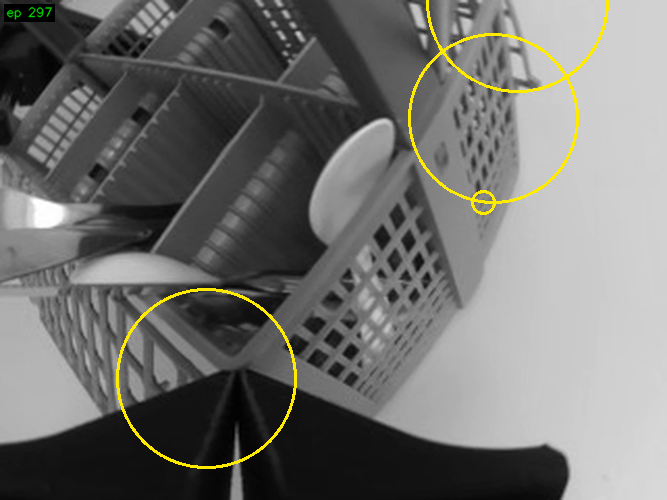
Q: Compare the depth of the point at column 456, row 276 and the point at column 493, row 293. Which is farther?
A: The point at column 493, row 293
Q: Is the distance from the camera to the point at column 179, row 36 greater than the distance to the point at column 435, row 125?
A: Yes
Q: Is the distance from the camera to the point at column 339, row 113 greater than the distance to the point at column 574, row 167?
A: No
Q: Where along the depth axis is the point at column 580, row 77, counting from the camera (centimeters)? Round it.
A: Approx. 24 centimeters
